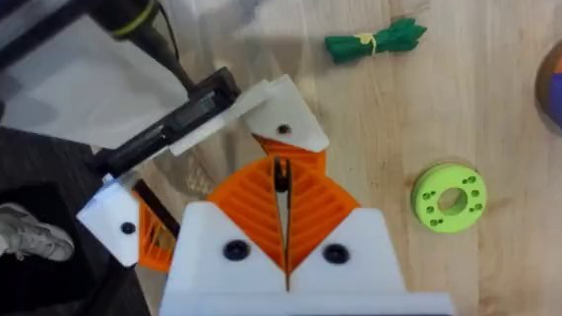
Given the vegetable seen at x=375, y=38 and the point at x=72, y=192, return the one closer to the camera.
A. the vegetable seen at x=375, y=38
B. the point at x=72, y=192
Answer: A
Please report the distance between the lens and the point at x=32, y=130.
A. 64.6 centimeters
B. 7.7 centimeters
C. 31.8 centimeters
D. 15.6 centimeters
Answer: D
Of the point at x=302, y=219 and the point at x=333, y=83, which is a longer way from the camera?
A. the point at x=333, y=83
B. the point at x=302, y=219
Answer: A
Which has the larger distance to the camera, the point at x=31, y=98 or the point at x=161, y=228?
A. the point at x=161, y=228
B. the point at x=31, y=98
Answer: A
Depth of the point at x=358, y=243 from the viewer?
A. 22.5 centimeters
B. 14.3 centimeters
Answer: B
